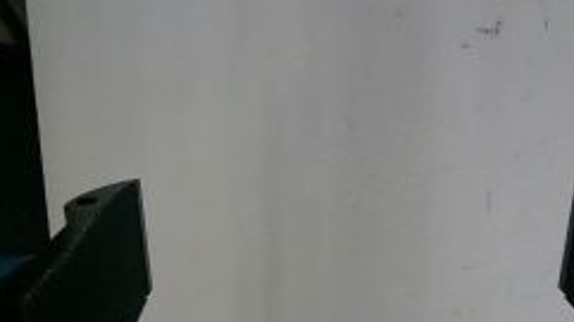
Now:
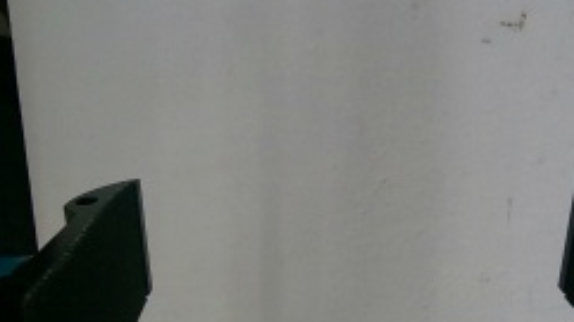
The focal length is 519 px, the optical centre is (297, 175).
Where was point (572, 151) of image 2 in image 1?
[546, 148]
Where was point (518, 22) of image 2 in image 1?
[494, 29]
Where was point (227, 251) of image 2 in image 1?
[226, 239]
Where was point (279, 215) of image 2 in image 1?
[275, 206]
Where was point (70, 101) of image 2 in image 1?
[82, 98]
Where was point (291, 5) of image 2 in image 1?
[286, 12]
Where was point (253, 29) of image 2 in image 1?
[251, 34]
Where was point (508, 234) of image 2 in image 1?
[488, 226]
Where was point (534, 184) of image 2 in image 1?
[512, 179]
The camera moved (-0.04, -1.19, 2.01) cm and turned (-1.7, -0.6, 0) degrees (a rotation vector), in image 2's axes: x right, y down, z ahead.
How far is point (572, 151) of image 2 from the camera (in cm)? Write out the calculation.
In image 1: (546, 148)
Lens distortion: small
Corrected for the turn = (546, 148) rotated by (1.7, 0.6, 0) degrees = (553, 132)
Disparity in x = 553 - 572 = -19 px
Pixels from centre = 553 - 297 = 256 px
Depth = (focal length * move right - pixels from centre * move ahead) / disparity = (519 * (-0.04) - 256 * 2.01) / (-19) = (-20.76 - 514.56) / (-19) = -535.32 / (-19) = 28.2 cm
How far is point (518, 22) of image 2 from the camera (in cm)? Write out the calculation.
In image 1: (494, 29)
Lens distortion: small
Corrected for the turn = (494, 29) rotated by (1.7, 0.6, 0) degrees = (502, 12)
Disparity in x = 502 - 518 = -16 px
Pixels from centre = 502 - 297 = 205 px
Depth = (focal length * move right - pixels from centre * move ahead) / disparity = (519 * (-0.04) - 205 * 2.01) / (-16) = (-20.76 - 412.05) / (-16) = -432.81 / (-16) = 27.1 cm
